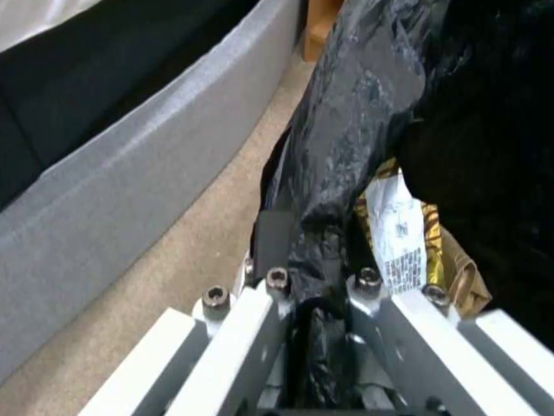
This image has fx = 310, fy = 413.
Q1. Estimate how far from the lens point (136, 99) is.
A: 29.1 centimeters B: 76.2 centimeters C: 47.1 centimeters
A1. C

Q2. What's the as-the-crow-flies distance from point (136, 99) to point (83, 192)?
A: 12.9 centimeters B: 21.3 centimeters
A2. A

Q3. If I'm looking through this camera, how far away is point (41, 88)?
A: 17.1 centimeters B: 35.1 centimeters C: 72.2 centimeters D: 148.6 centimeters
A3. B

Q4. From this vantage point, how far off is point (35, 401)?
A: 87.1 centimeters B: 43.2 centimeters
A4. B

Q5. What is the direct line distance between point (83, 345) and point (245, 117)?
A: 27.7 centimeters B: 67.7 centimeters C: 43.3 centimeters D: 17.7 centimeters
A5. C

